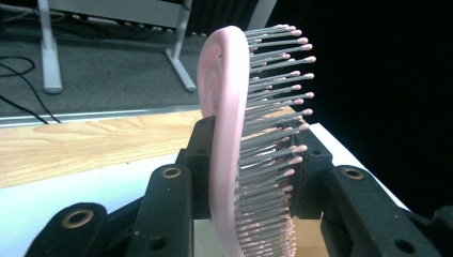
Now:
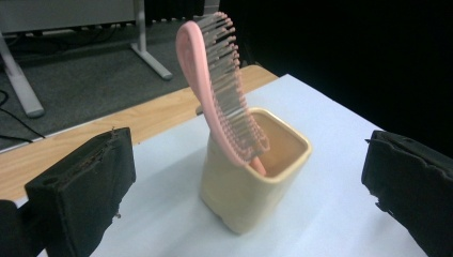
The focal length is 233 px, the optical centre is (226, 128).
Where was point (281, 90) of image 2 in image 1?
hidden
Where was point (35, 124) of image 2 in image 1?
[49, 101]
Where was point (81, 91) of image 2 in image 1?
[104, 80]
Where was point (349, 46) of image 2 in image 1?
[387, 108]
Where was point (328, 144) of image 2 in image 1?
hidden
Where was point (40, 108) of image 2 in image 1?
[58, 86]
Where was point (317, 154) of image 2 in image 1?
hidden
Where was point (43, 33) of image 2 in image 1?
[88, 18]
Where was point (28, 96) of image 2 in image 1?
[52, 72]
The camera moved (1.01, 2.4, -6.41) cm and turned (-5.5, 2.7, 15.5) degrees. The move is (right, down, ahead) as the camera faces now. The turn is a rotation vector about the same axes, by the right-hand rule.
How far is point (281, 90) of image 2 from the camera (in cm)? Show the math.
Same point in image 1: hidden, so can't triangulate
Depth by eye: about 50.4 cm
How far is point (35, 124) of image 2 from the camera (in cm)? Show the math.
Same point in image 1: (49, 101)
Lens distortion: small
With the camera's turn undone = (49, 101) rotated by (5.5, -2.7, -15.5) degrees = (26, 129)
Shift in x = 26 - 35 = -9 px, too small to triangulate
Depth by eye: about 108.9 cm
